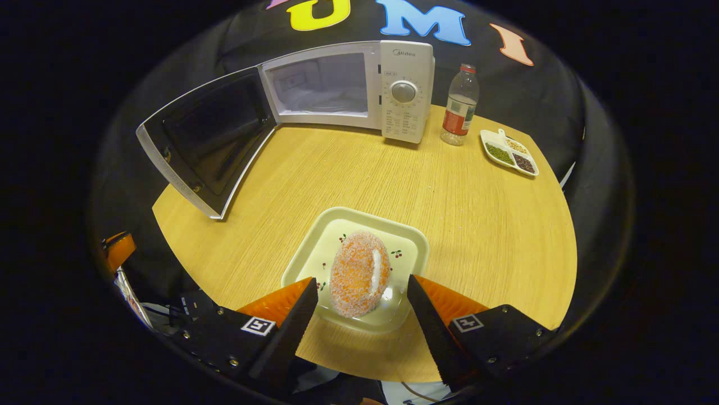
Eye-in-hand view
Camera-to-point at [453, 222] range? Roughly is fine. Around 218 millimetres.
For this image, determine the depth of the point at [468, 216]. Roughly is fine. Somewhere near 222 millimetres.
I want to know how far the point at [317, 151] is from the point at [387, 199]. Roughly is fine. About 190 millimetres, straight-line.
How far does the point at [387, 199] lie from the point of view of this shot? Roughly is fine. Around 250 millimetres.
Quick sanity check: the point at [465, 114] more than 100 millimetres out from the camera? Yes
Where along the depth axis is the point at [475, 132], counting from the camera? Roughly is fine. 374 millimetres.
